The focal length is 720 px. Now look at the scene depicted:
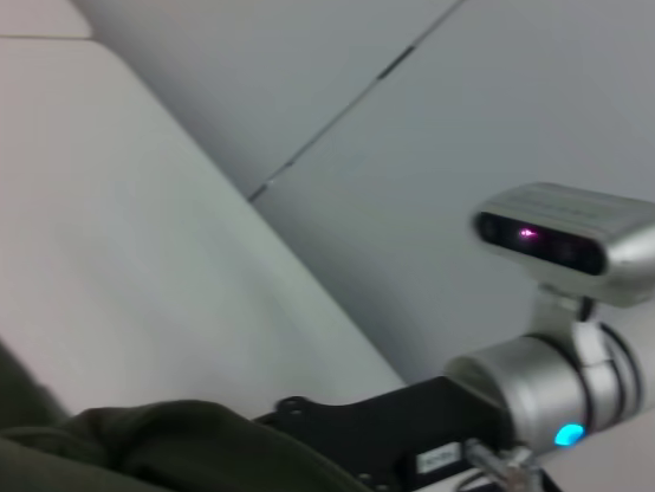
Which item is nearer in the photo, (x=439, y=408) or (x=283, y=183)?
(x=439, y=408)

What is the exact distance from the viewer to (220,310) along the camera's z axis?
513 mm

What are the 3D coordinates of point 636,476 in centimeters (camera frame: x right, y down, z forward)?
(28.5, 21.3, 68.4)

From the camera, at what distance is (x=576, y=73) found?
2.001ft

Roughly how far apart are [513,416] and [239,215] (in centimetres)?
35.8

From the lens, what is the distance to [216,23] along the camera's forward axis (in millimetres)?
654

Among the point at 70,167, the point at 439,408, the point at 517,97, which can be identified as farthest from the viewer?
the point at 517,97

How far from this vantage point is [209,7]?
2.136 feet

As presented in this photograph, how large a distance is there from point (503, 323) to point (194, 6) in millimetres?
409

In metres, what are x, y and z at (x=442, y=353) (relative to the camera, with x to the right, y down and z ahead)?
(0.112, 0.104, 0.707)

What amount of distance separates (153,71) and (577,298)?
475 millimetres

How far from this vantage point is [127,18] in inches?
26.36

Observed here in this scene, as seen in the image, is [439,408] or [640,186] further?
[640,186]

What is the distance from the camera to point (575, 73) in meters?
0.610

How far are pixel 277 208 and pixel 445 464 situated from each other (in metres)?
0.406

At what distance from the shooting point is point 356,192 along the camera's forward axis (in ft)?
2.219

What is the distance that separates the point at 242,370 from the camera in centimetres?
48.6

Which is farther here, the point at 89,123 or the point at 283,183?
the point at 283,183

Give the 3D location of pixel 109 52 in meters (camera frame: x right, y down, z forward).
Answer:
(-0.197, -0.175, 0.647)

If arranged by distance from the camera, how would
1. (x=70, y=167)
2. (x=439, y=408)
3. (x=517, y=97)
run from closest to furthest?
(x=439, y=408) < (x=70, y=167) < (x=517, y=97)

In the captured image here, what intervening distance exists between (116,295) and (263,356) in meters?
0.125

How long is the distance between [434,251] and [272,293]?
17.5cm

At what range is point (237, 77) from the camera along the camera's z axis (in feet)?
2.183
